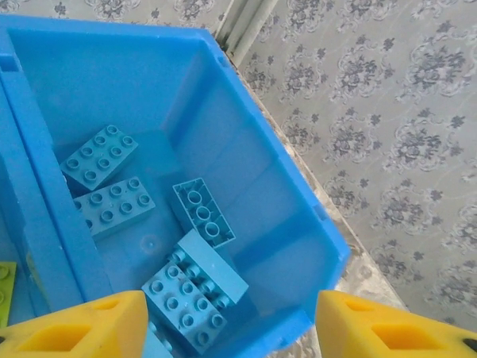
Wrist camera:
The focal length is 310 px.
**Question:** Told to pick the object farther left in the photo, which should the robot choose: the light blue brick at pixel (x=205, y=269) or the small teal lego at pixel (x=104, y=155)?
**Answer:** The small teal lego.

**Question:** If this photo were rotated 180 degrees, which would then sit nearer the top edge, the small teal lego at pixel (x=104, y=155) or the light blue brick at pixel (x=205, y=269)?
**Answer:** The light blue brick.

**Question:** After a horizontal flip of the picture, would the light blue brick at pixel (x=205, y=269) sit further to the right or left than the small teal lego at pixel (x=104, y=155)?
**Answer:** Left.

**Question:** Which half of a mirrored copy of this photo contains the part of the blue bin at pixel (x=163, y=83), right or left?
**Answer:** Right.

